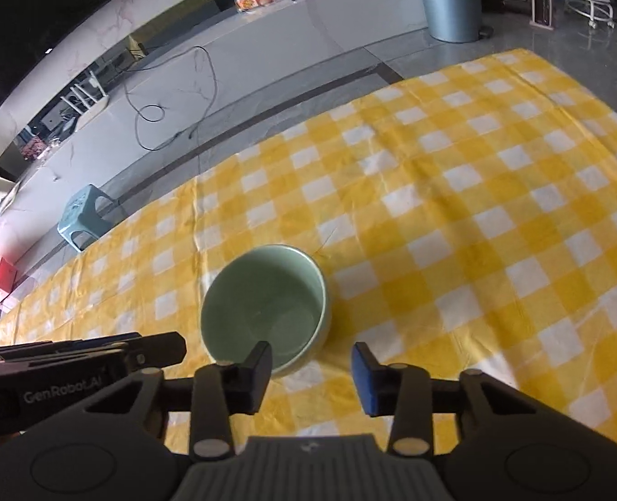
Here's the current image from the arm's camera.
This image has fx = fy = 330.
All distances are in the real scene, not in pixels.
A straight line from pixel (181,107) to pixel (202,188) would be 107.6 centimetres long.
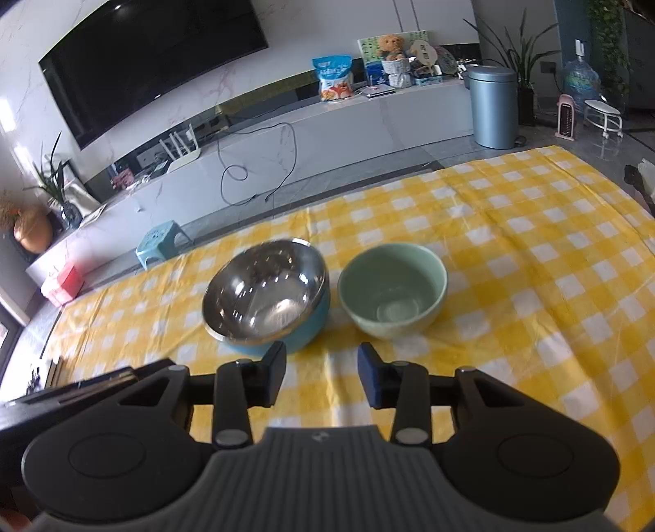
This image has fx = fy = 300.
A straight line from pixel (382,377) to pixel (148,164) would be 188.8 centimetres long.
